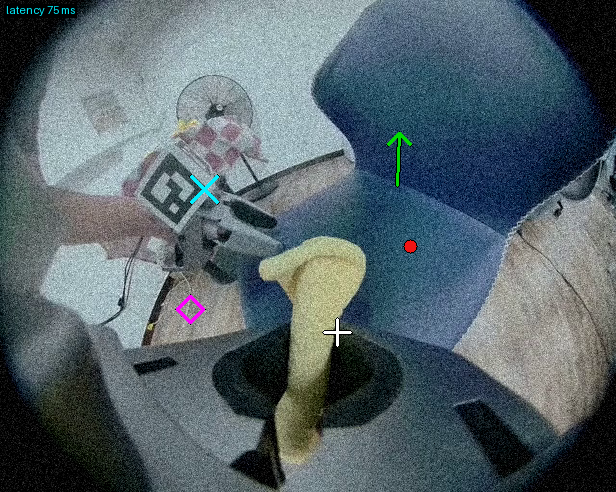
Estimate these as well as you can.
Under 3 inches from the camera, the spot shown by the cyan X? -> no
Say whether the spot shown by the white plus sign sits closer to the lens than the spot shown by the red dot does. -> yes
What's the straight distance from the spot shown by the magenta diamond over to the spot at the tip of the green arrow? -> 56.8 inches
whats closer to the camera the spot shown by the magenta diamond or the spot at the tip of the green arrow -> the spot at the tip of the green arrow
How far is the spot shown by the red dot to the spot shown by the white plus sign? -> 6.7 inches
